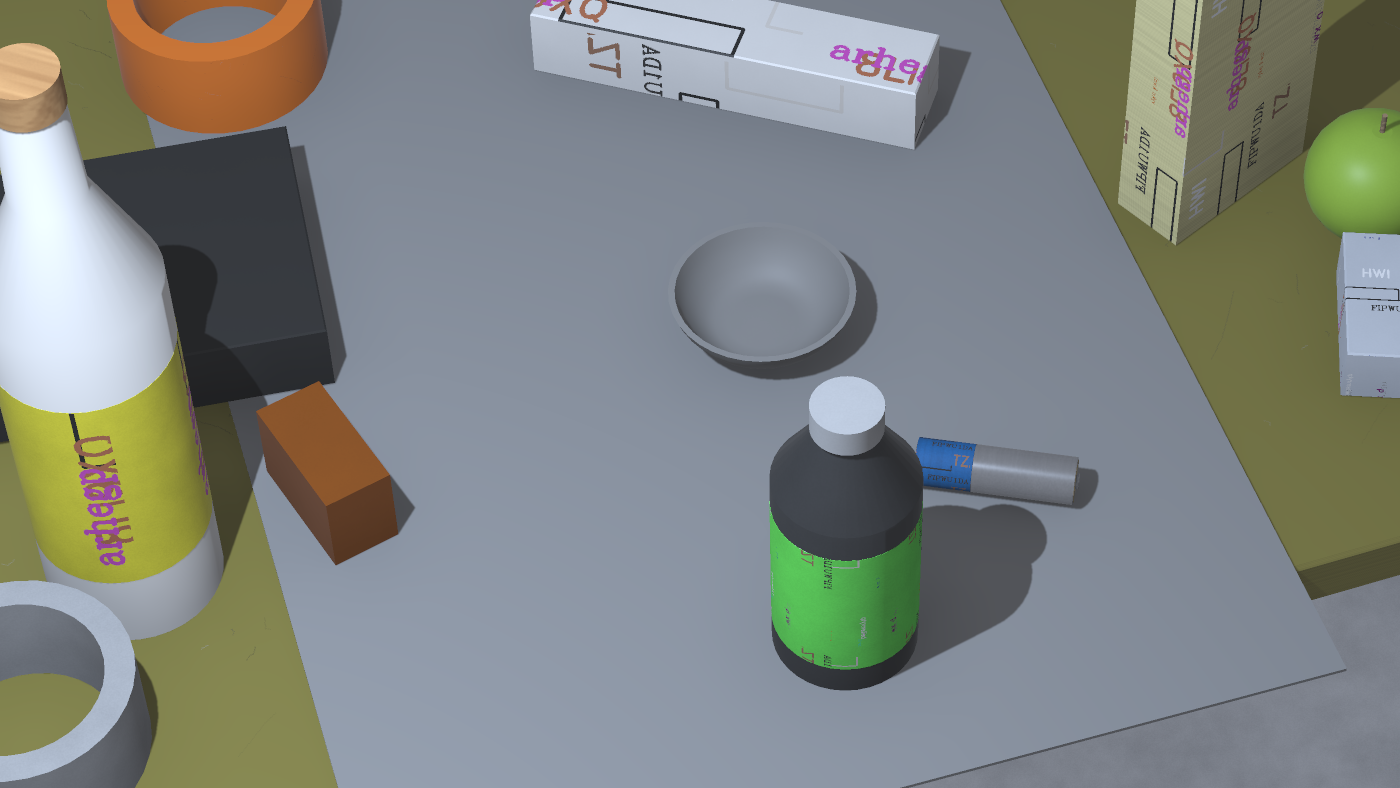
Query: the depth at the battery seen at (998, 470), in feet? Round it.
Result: 5 feet
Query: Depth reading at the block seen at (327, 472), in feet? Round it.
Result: 5 feet
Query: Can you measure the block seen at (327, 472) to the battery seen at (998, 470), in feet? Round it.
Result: 1 foot
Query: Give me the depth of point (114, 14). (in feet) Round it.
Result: 6 feet
